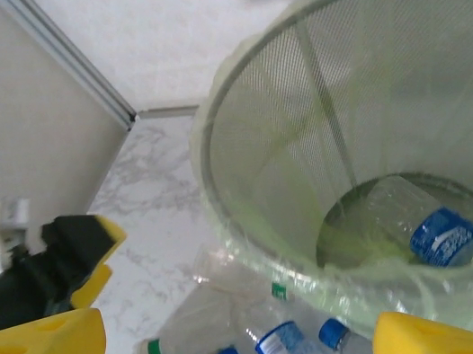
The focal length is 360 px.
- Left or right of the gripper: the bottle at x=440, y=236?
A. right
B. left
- A
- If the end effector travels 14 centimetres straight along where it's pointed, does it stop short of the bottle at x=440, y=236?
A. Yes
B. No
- A
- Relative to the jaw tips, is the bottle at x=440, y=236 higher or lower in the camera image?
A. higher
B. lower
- A
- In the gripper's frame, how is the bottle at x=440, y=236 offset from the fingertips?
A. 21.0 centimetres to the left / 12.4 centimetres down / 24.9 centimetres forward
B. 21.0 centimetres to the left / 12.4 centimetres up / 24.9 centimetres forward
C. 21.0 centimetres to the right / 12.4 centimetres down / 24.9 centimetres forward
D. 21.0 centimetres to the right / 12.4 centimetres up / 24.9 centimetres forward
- C
